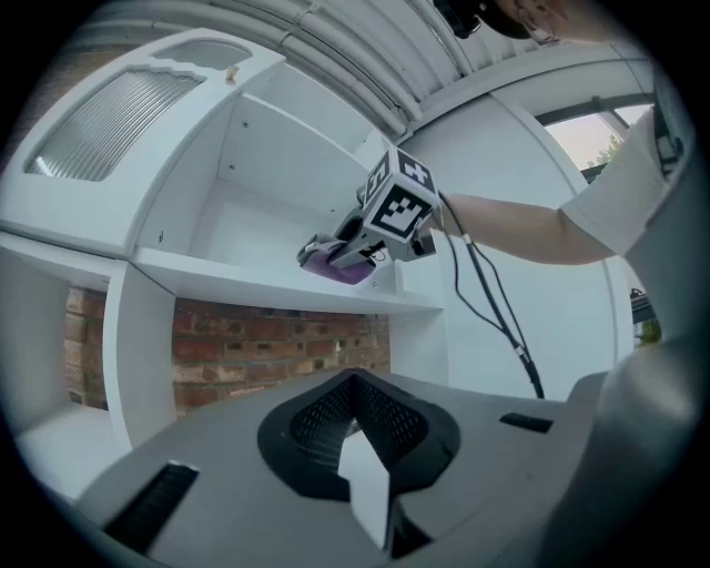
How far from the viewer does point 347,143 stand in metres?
0.537

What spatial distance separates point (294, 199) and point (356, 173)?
20.0 centimetres

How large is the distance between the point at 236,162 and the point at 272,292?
35.8 cm

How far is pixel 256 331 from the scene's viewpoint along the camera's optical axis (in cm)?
41.2

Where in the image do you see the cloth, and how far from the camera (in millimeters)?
(334, 267), 291 millimeters

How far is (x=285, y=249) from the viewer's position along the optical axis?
0.445 meters

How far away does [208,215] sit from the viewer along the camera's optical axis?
30.9 cm

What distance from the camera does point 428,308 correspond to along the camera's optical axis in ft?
1.673

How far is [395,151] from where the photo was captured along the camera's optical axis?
0.153m

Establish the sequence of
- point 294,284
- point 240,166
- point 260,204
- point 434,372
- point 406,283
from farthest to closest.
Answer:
point 406,283, point 434,372, point 260,204, point 240,166, point 294,284

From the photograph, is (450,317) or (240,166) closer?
(240,166)

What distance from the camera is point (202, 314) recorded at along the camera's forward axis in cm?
32.3

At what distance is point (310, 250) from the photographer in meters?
0.261

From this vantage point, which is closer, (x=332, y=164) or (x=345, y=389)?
(x=345, y=389)

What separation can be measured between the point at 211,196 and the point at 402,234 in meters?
0.462

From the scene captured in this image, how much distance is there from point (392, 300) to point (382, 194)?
0.214 meters

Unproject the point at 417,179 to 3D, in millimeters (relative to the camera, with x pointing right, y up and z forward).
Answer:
(65, 110, 152)

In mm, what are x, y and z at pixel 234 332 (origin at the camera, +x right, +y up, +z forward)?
(-311, -125, 370)
